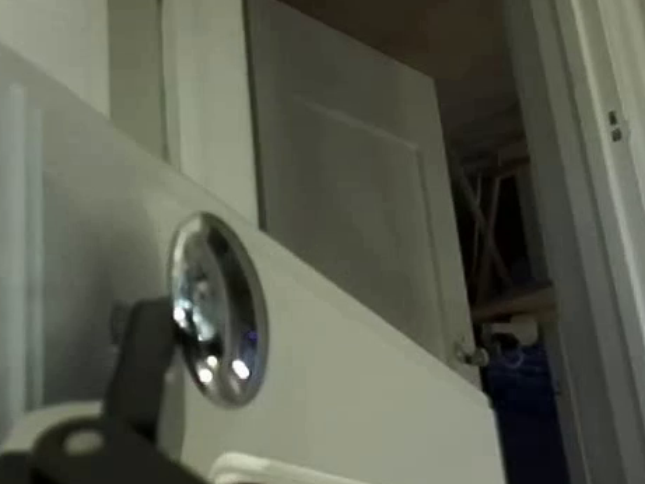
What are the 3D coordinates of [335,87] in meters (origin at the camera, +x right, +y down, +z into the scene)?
(0.031, -0.411, 2.712)

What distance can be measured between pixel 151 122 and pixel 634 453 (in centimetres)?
90.0

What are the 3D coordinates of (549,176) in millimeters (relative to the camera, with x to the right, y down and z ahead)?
(350, -102, 1606)

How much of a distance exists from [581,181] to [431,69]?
61.07 inches

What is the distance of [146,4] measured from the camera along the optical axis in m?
0.82

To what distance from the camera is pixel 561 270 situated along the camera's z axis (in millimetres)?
1563

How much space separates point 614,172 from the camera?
1488 mm

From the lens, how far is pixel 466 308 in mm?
2859

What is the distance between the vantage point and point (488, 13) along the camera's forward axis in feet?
9.10

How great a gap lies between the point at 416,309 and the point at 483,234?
0.74 metres

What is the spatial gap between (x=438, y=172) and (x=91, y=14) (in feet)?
7.30

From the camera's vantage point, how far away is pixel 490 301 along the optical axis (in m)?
3.20

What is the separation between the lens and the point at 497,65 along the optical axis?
9.885 ft

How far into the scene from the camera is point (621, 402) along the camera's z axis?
1.43m

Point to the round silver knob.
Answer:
(221, 312)
